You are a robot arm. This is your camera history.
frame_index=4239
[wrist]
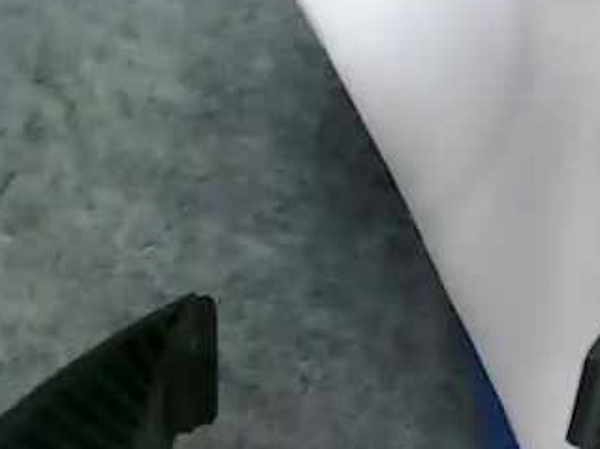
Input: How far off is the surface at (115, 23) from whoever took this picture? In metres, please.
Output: 0.173 m
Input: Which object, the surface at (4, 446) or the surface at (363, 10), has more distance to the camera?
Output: the surface at (363, 10)
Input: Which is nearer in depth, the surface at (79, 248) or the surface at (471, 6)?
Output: the surface at (471, 6)
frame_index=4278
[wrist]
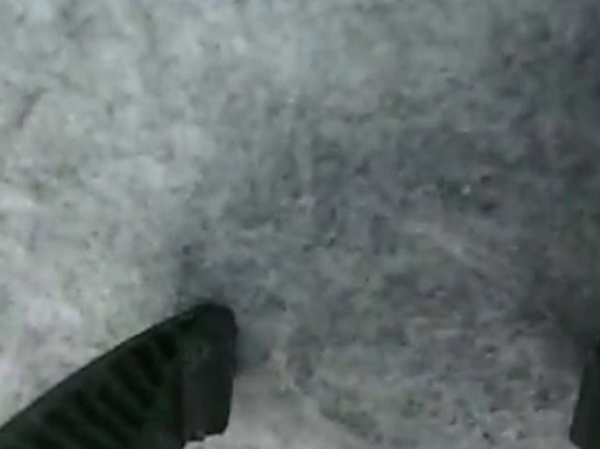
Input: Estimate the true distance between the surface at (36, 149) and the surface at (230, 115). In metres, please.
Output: 0.024 m
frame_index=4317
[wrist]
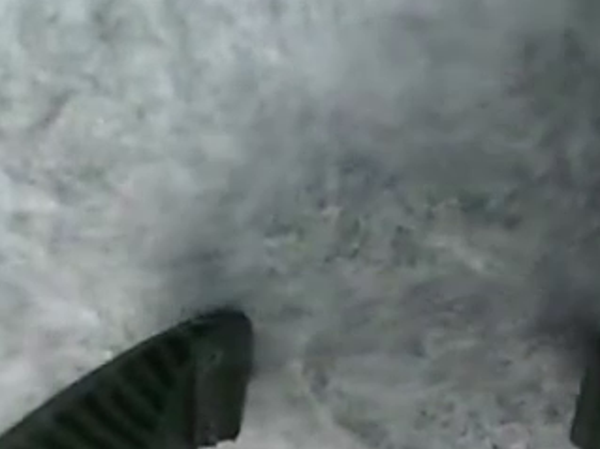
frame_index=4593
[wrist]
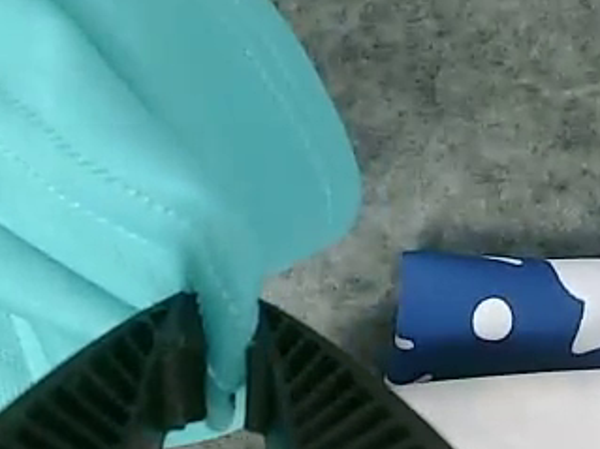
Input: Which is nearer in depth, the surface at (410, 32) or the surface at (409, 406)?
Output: the surface at (409, 406)
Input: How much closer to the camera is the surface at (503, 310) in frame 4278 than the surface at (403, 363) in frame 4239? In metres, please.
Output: 0.083 m
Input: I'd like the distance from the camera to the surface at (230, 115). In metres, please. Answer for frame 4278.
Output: 0.103 m
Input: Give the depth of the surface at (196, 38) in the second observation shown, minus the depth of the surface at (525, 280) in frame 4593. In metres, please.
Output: -0.104 m
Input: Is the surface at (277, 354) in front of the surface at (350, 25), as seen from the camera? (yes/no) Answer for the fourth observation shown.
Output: yes
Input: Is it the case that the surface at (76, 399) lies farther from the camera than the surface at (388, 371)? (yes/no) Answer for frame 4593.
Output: no
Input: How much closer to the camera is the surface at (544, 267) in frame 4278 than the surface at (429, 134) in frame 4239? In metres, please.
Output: 0.041 m
